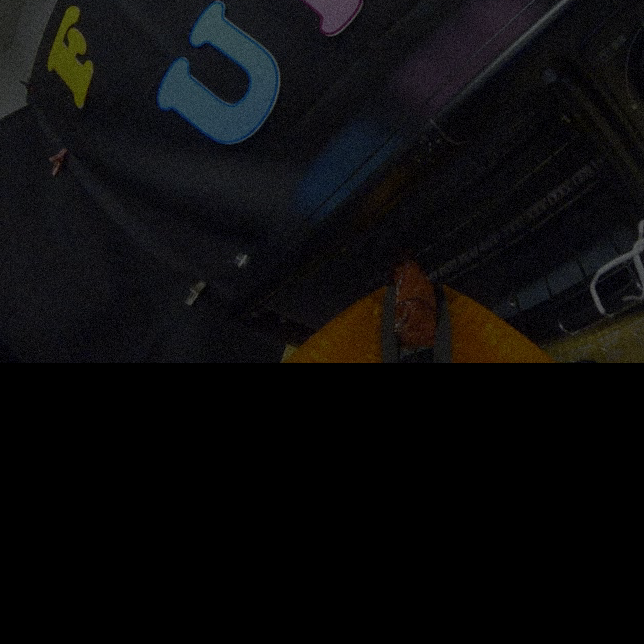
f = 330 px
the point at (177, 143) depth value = 0.83m
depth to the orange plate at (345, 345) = 0.10m
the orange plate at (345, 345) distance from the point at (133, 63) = 0.97m
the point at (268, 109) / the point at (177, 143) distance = 0.30m
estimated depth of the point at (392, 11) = 0.56m
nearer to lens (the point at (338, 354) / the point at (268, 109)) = the point at (338, 354)
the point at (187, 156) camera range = 0.84m
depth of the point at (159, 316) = 0.78m
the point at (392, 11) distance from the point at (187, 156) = 0.64m
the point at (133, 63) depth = 0.77m
